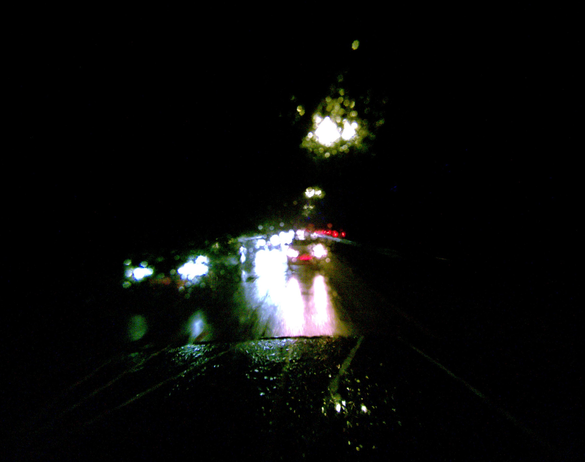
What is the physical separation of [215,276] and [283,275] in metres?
2.72

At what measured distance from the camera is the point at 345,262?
1015 centimetres

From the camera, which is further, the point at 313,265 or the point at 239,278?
the point at 313,265

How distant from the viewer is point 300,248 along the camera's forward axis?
850cm

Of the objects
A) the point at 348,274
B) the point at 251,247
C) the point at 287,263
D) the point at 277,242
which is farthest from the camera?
the point at 251,247

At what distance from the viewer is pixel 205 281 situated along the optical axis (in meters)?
5.40

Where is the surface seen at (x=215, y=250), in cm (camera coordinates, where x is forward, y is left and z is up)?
(671, 254, -55)

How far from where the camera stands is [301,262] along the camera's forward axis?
29.3ft

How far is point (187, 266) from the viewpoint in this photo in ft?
16.9

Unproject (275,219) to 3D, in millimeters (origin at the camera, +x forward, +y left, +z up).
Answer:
(70468, 6285, 4683)

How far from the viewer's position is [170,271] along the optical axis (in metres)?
4.98

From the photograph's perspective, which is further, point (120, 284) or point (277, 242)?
point (277, 242)

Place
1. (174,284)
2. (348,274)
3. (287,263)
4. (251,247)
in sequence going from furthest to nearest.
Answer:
(251,247), (287,263), (348,274), (174,284)

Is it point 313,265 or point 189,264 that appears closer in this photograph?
point 189,264

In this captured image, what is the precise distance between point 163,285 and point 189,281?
592 mm

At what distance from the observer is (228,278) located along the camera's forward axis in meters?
7.80

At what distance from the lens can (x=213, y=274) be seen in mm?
5813

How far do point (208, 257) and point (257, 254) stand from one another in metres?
9.85

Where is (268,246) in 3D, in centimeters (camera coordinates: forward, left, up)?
(1960, 240, -128)

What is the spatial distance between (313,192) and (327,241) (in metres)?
26.1

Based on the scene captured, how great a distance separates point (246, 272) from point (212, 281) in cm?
311

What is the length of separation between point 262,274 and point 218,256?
2347 mm

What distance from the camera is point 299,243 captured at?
8.44 m
